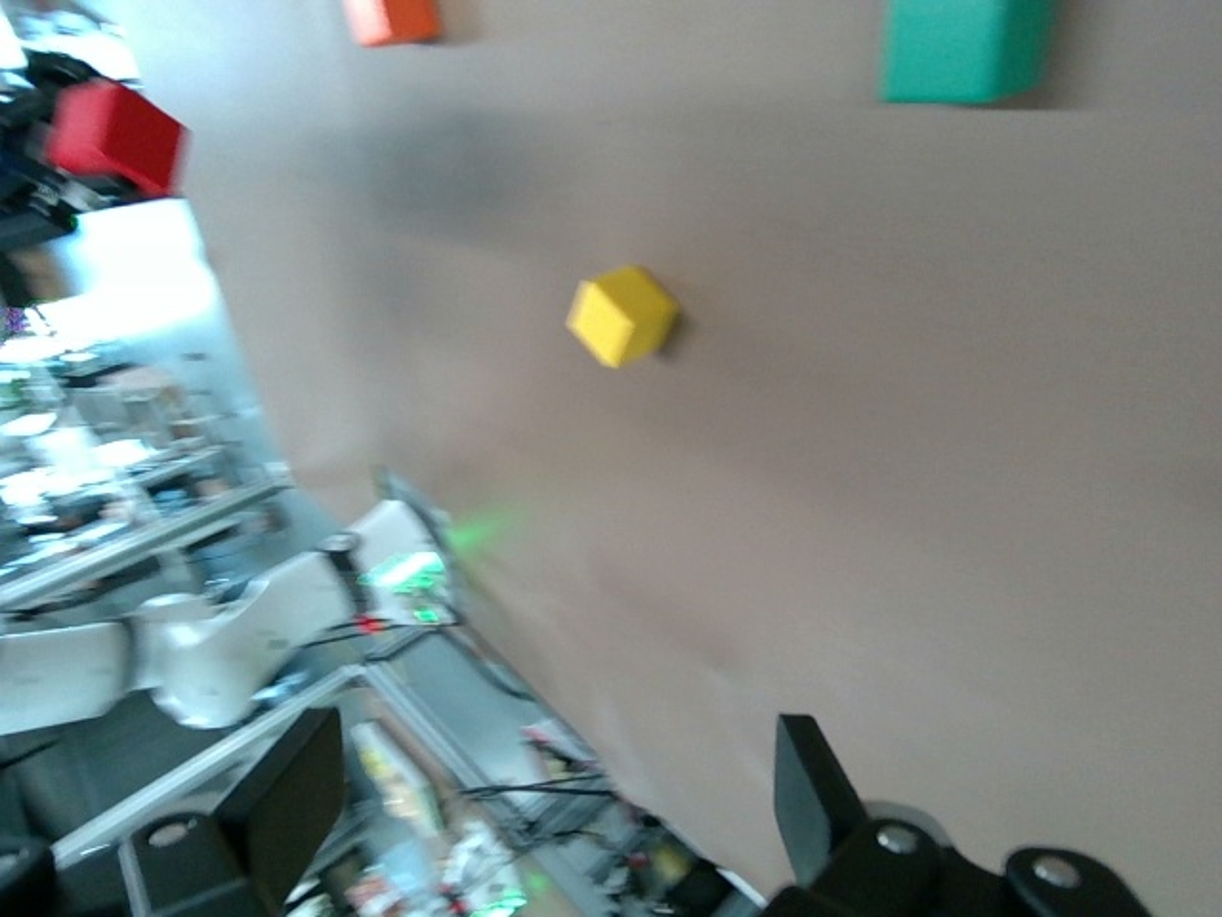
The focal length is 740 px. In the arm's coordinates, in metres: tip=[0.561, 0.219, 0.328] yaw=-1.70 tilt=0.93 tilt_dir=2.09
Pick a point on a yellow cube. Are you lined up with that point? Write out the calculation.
Yellow cube: at (621, 316)
Where the gripper would land if it went straight down: (1088, 307)
Offset right in the image ~ -0.270 m
Offset up in the image ~ -0.077 m
Image right, in the arm's axes = (cos(yaw), sin(yaw)) = (cos(-1.70), sin(-1.70)) = (-0.129, -0.992)
Image up, in the arm's axes = (-sin(yaw), cos(yaw)) = (0.992, -0.129)
Move = offset right * image right + offset up * image up = -0.270 * (-0.129, -0.992) + (-0.077) * (0.992, -0.129) = (-0.042, 0.278) m
New position = tip + move = (0.561, 0.219) + (-0.042, 0.278) = (0.519, 0.497) m
Length of the move = sqrt((-0.042)**2 + 0.278**2) = 0.281 m
Lined up (within 0.02 m)? 0.281 >= 0.02, so no
